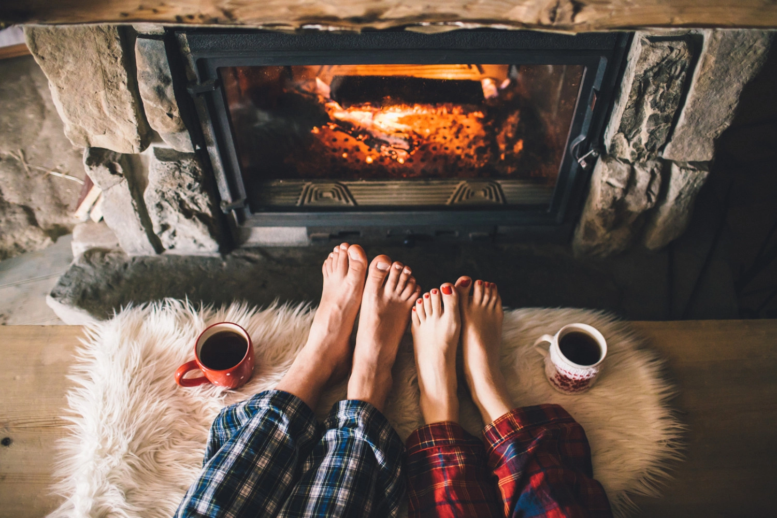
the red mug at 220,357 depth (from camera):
78.5 cm
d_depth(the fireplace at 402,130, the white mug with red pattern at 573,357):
19.3 cm
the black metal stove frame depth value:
77.9 cm
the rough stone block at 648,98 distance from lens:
81.4 cm
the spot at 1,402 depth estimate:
80.2 cm
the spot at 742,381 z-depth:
82.0 cm
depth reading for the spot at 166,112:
81.7 cm
